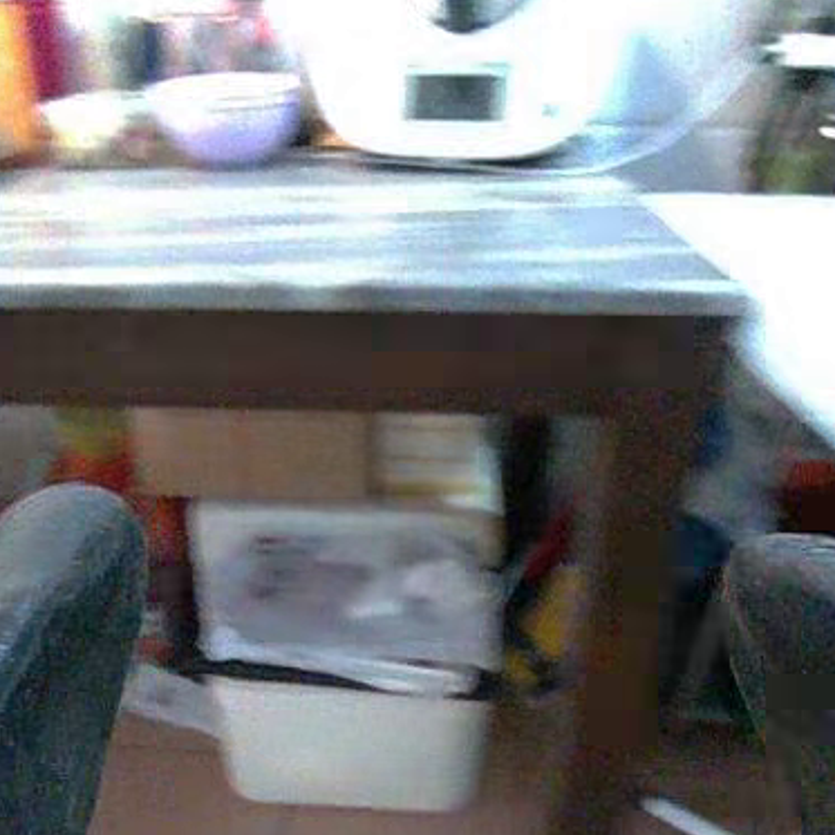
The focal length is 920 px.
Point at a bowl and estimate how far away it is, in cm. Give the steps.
Position in the image: (229, 119)
Endpoints: (159, 124), (298, 114)
Apparent size = sqrt((298 - 159)^2 + (124 - 114)^2) = 139 px
Real size ≈ 13.5 cm
Distance from the camera = focal length * real size / apparent size = 920 * 13.5 / 139 = 89.4 cm
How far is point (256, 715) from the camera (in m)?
1.00
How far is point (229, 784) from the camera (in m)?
1.12
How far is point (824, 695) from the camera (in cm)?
8.3
